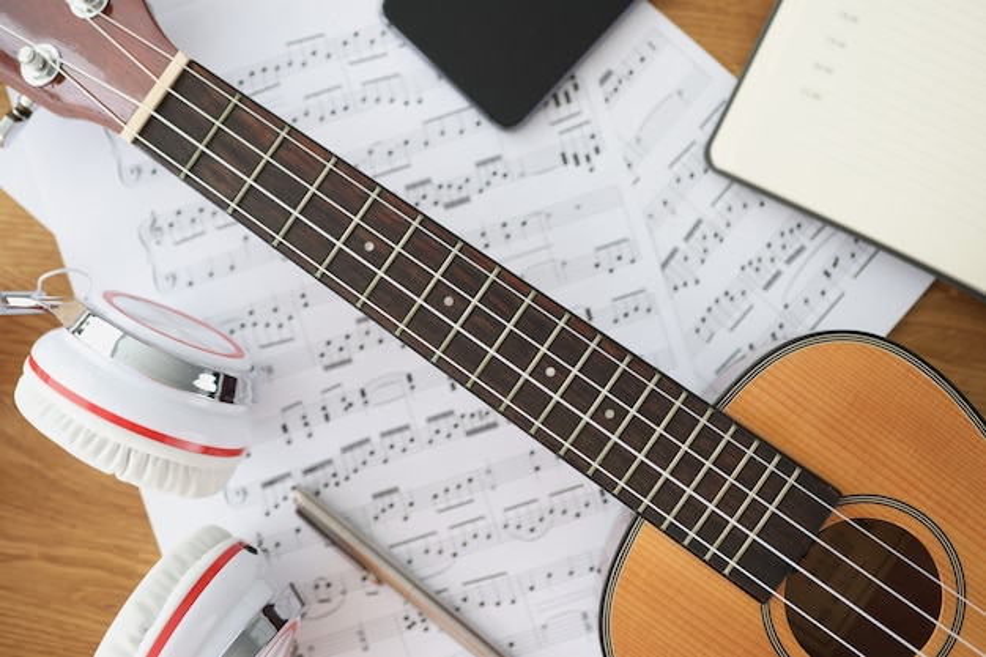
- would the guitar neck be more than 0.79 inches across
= Yes
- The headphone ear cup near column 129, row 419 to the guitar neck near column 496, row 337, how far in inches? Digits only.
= 4.9
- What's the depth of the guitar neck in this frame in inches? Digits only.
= 17.3
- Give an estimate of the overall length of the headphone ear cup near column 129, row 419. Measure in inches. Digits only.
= 3.1
